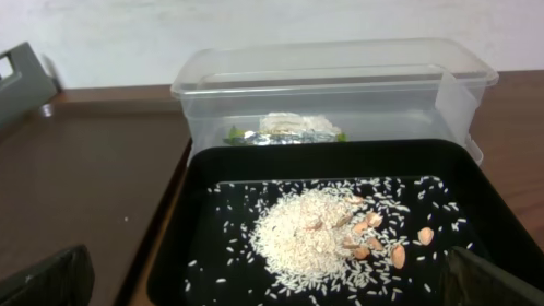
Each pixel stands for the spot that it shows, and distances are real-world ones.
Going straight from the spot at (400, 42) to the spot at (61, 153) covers 18.1 in.
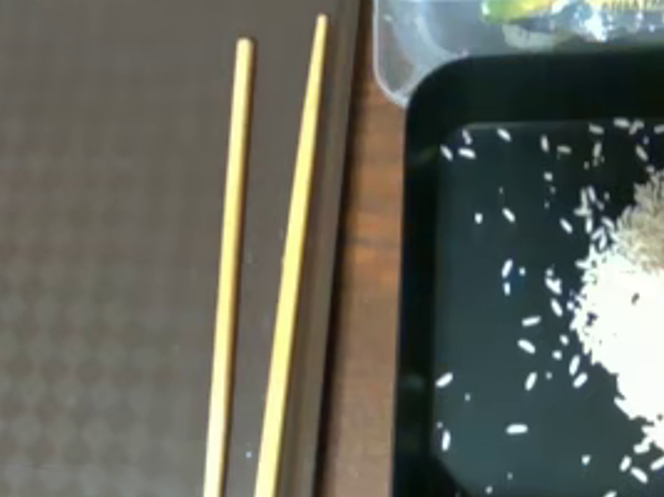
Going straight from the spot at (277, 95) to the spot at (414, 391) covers 5.7 in.
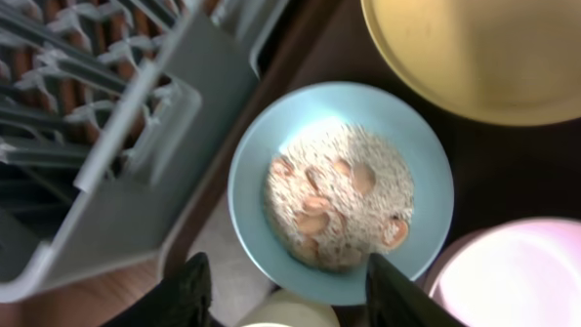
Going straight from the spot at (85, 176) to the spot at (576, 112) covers 10.2 in.
